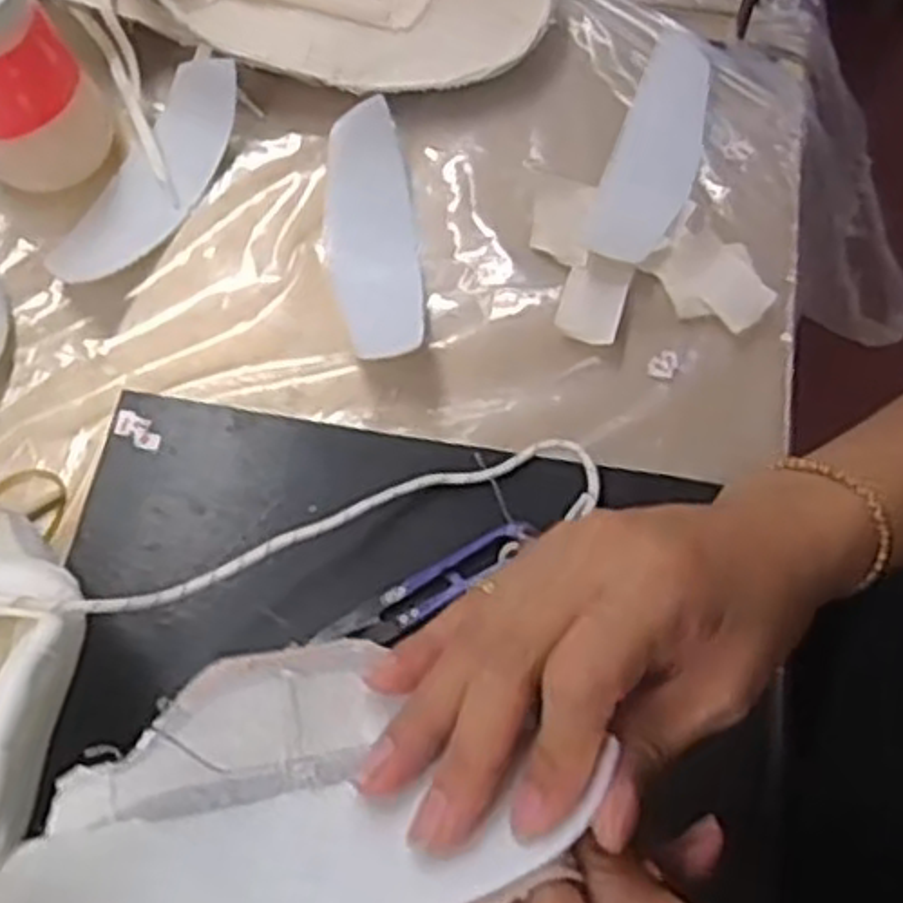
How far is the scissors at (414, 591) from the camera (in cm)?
46.1
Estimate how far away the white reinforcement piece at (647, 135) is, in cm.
57.0
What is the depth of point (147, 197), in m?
0.532
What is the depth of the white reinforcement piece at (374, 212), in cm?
53.5
